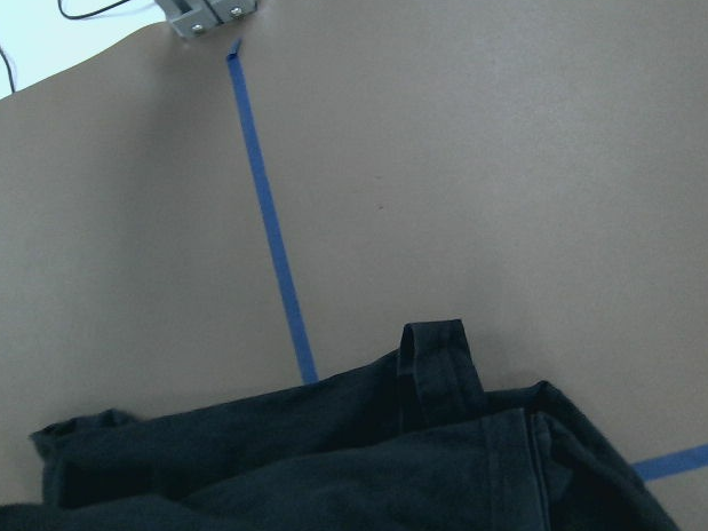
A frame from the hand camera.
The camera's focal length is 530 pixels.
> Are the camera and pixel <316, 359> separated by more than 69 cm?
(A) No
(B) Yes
(A) No
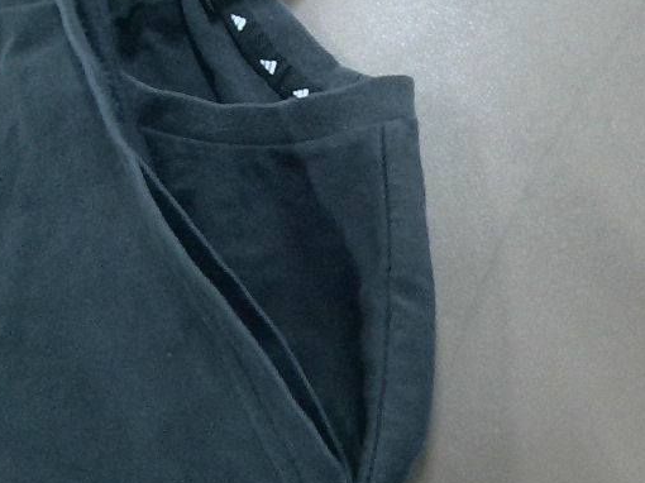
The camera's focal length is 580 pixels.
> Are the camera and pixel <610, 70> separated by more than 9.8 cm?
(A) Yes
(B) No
(A) Yes
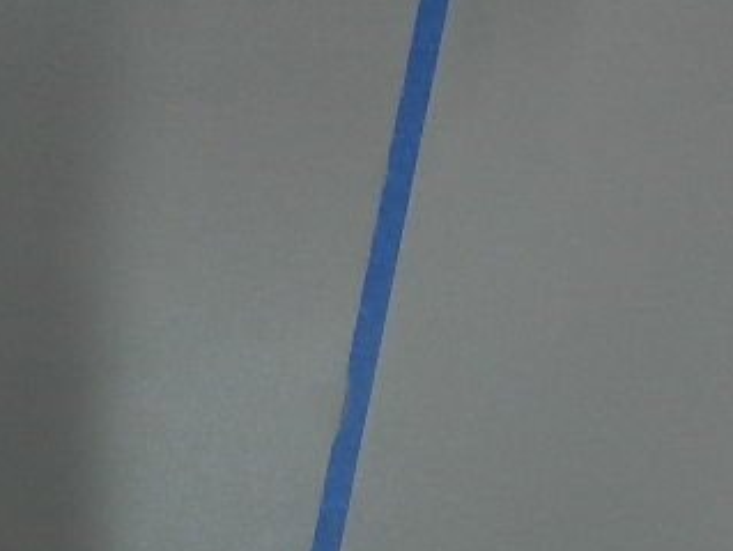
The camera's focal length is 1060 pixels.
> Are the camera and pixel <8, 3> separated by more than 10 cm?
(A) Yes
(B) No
(A) Yes
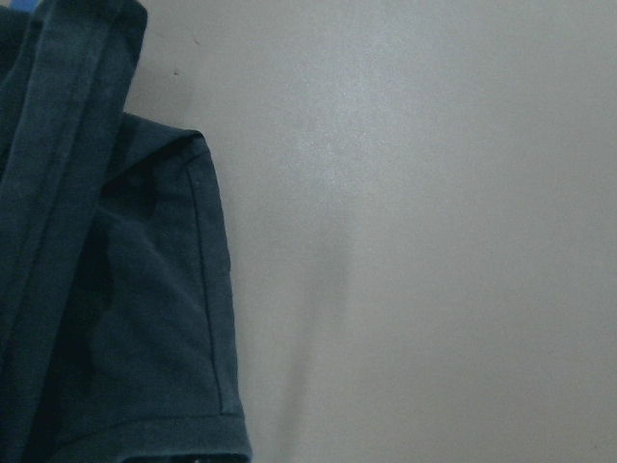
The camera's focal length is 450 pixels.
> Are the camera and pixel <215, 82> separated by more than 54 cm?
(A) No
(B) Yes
(A) No
